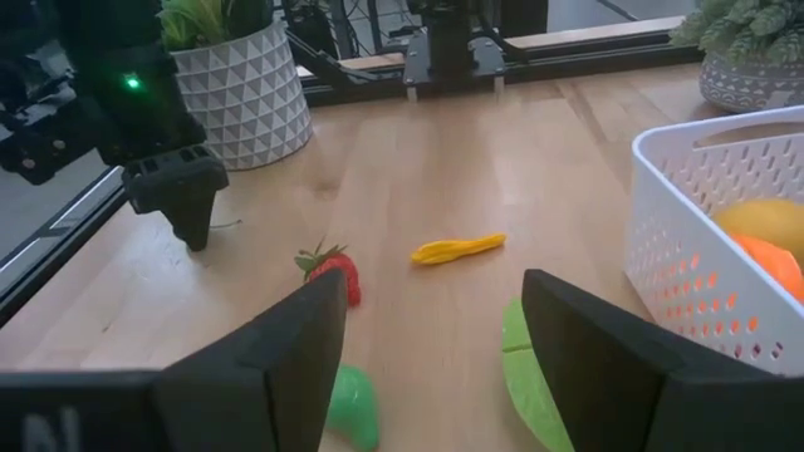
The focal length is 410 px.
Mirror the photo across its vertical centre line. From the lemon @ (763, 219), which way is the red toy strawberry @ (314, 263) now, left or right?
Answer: Right
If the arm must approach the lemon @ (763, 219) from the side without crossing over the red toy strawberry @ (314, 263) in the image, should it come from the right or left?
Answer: Right
